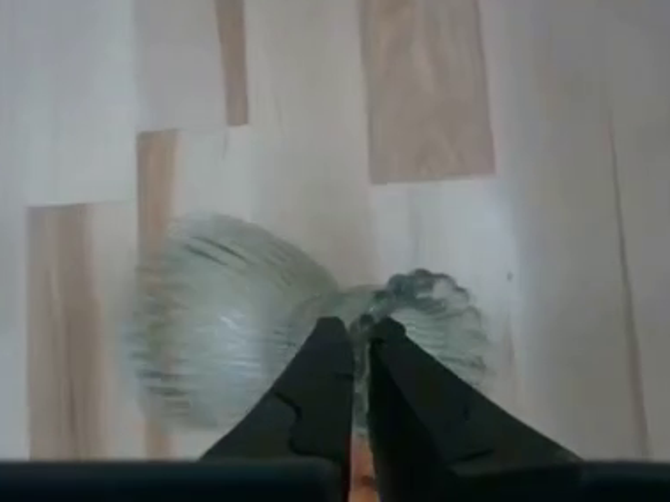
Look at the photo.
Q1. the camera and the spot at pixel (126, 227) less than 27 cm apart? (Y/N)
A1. Y

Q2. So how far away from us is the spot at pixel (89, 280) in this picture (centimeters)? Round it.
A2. 21

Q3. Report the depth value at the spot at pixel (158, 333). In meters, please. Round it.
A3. 0.20

